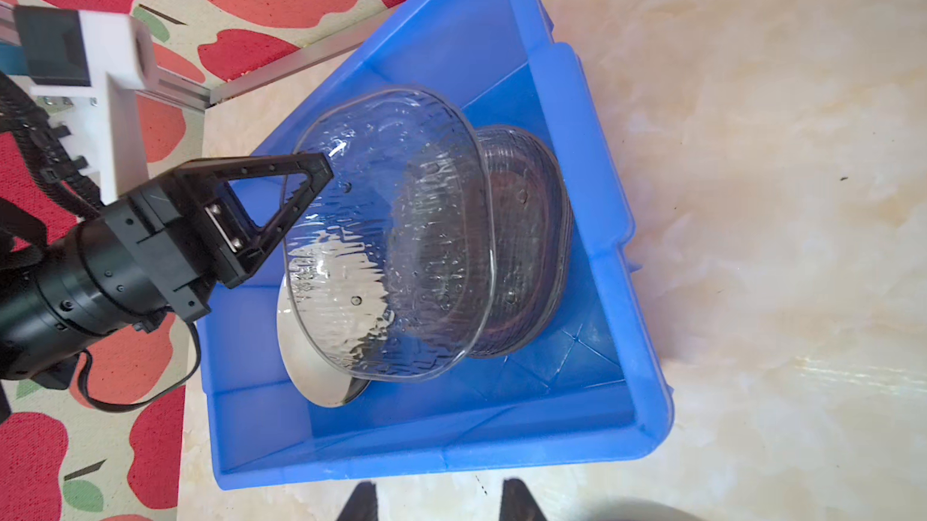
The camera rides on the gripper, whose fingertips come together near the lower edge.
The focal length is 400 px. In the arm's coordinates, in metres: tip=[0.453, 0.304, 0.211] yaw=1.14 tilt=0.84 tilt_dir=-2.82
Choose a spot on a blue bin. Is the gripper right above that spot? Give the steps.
Blue bin: at (432, 45)
Spot straight below the gripper: (574, 419)
Gap right in the image: about -0.085 m
Gap up in the image: about 0.203 m
Image right, in the arm's axes = (cos(yaw), sin(yaw)) = (cos(1.14), sin(1.14)) = (0.418, 0.909)
Image up, in the arm's axes = (-sin(yaw), cos(yaw)) = (-0.909, 0.418)
Move = gap right * image right + gap up * image up = -0.085 * (0.418, 0.909) + 0.203 * (-0.909, 0.418) = (-0.220, 0.008) m
Goal = tip + move = (0.453, 0.304) + (-0.220, 0.008) = (0.233, 0.312) m
Distance to move = sqrt((-0.220)^2 + 0.008^2) = 0.220 m
Lined up (within 0.02 m)? 0.220 >= 0.02, so no
